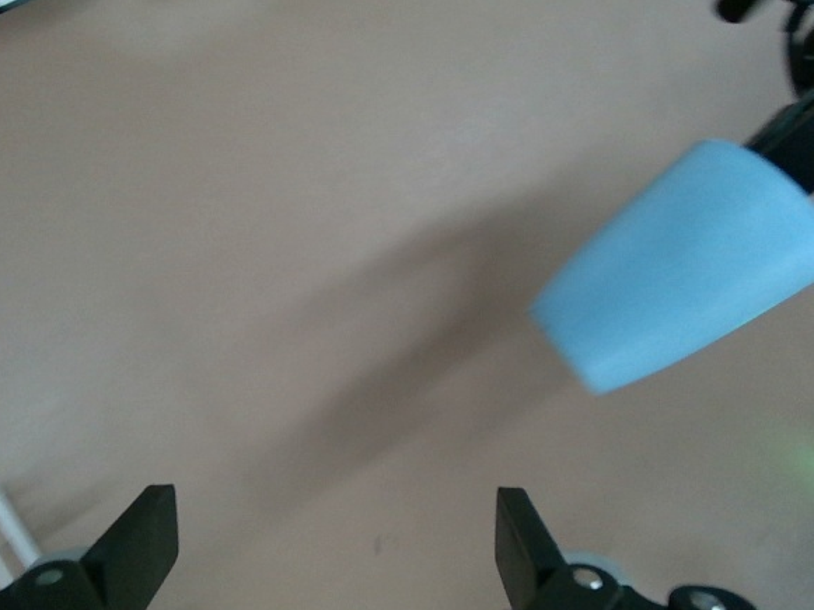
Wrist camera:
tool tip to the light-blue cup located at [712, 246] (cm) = 19.0
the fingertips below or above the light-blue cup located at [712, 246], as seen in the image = below
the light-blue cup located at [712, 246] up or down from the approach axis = up
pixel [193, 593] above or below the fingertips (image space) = below
